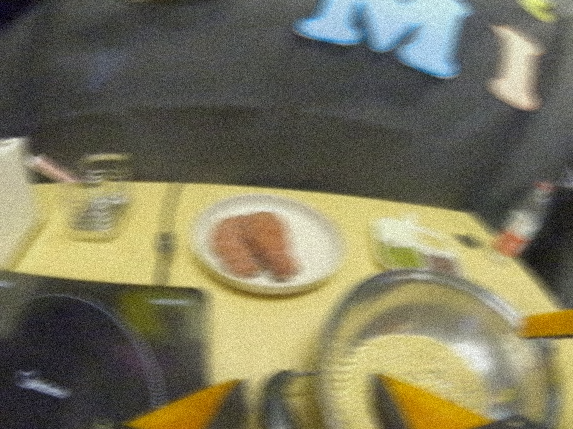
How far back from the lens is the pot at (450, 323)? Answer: About 0.260 meters.
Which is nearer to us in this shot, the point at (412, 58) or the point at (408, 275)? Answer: The point at (408, 275).
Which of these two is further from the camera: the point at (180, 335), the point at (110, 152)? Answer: The point at (110, 152).
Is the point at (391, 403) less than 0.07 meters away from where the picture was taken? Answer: No.
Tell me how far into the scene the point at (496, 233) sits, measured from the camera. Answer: About 0.741 meters.
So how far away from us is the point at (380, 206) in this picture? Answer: About 0.599 meters.
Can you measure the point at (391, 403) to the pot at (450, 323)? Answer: About 0.224 meters.
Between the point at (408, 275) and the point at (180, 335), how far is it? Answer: About 0.234 meters.
